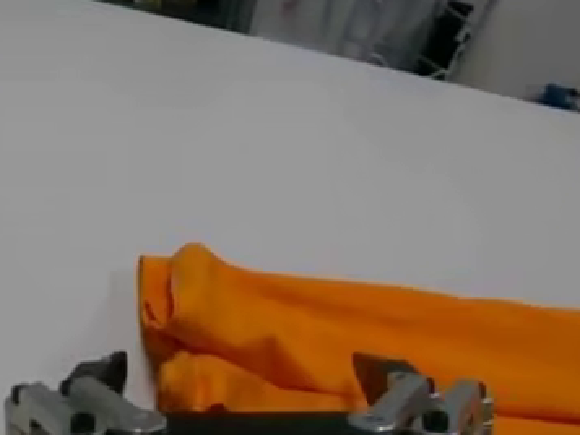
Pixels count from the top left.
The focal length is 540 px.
The depth of the surface at x=132, y=0 is 1.6 metres.
The picture puts the surface at x=567, y=51 at a depth of 2.3 metres.
Looking through the camera, the surface at x=255, y=249 is about 0.3 metres away.
The z-distance from the camera to the surface at x=15, y=164 is 0.3 metres.
The distance between the lens and the surface at x=543, y=28 is 2.3 metres.
Taking depth into account, the surface at x=559, y=99 and the surface at x=132, y=0 are 1.7 metres apart.
Of the surface at x=559, y=99 and the surface at x=379, y=320, the more remote from the camera is the surface at x=559, y=99.
